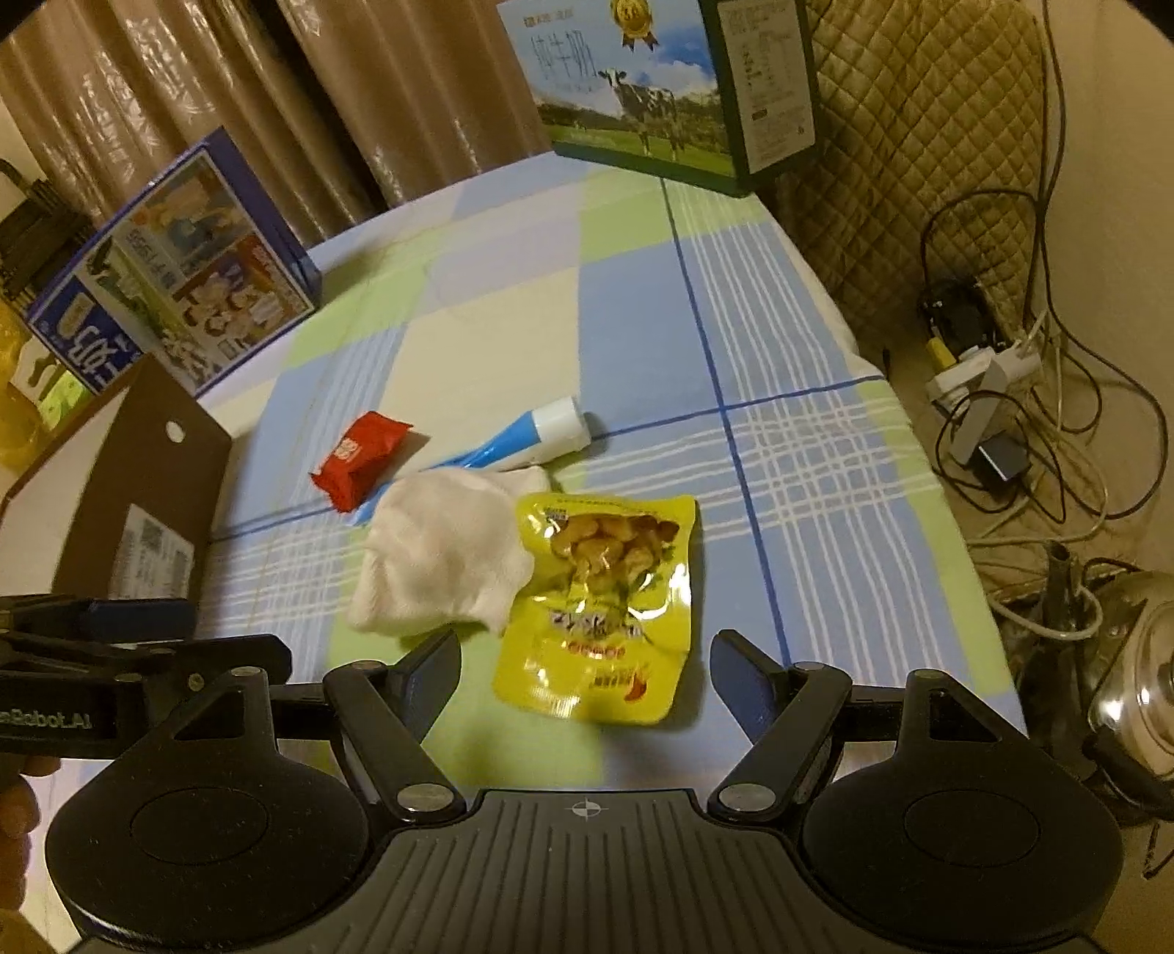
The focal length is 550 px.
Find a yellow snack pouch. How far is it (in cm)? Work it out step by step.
Location: (596, 634)
Endpoints: (514, 603), (690, 611)
Apparent span = √((690 − 514)² + (611 − 603)²) = 176 px
True span ≈ 7.5 cm
Distance from the camera = focal length × true span / apparent span = 550 × 7.5 / 176 = 23.4 cm
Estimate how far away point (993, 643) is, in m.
0.171
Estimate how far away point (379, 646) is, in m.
0.259
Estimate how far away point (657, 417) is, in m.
0.286
